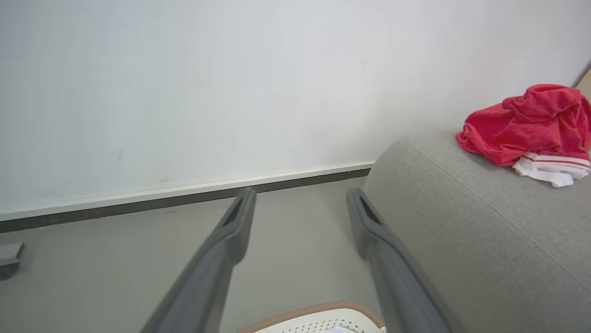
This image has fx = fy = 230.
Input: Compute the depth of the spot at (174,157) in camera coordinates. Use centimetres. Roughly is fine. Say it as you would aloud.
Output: sixty centimetres
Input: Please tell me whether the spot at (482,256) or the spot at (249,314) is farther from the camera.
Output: the spot at (249,314)
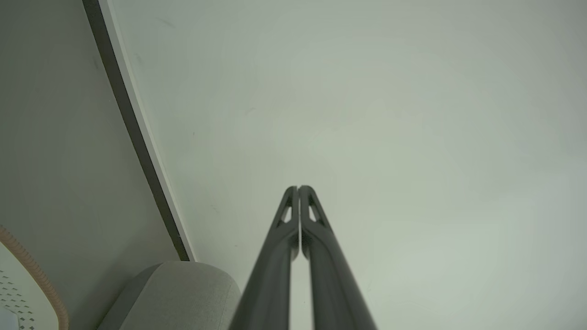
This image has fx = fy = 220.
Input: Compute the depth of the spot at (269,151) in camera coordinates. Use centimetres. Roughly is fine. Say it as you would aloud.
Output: sixty-eight centimetres
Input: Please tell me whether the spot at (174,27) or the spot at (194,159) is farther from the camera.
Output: the spot at (194,159)
